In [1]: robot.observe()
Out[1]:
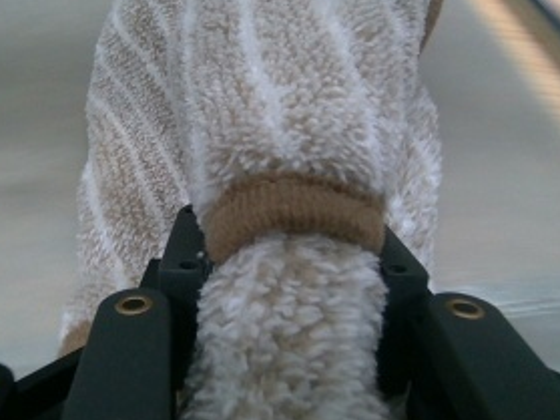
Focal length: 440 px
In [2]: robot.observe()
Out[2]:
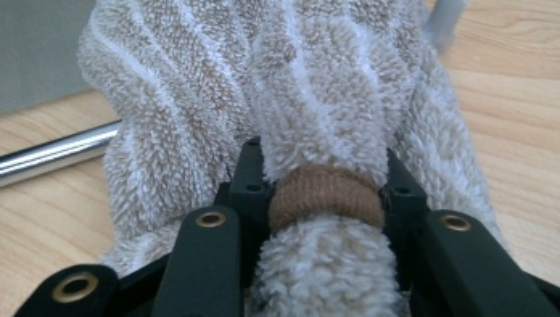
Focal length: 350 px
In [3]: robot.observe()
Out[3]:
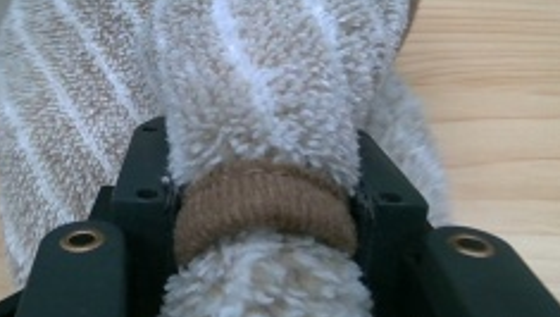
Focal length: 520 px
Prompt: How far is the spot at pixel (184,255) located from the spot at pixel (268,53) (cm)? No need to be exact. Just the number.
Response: 4

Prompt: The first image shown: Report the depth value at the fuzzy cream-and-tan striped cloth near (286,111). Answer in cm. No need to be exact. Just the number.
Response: 8

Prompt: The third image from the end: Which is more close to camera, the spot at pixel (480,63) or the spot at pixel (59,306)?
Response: spot at pixel (59,306)

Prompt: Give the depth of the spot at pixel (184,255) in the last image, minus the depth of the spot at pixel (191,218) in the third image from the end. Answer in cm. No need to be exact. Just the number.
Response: -2

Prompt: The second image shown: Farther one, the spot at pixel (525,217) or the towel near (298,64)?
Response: spot at pixel (525,217)

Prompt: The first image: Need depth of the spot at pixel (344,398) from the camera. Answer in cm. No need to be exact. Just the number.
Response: 6

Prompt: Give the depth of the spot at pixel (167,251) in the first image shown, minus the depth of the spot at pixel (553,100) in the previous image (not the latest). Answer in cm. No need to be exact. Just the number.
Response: -6

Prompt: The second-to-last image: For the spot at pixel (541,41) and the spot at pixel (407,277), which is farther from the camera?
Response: spot at pixel (541,41)

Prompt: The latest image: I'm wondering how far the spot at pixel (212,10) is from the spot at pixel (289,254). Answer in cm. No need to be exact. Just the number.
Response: 5

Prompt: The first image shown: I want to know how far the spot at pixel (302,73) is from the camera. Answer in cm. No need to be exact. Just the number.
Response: 9

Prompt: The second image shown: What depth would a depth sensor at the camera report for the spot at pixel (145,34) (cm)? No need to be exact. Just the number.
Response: 10

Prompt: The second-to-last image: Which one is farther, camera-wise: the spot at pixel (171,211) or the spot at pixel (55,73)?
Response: spot at pixel (55,73)

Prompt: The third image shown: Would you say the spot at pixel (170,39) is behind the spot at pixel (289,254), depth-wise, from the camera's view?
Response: Yes.

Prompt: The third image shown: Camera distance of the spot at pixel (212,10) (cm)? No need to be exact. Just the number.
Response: 9

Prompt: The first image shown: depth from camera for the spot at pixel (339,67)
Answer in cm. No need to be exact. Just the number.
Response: 9

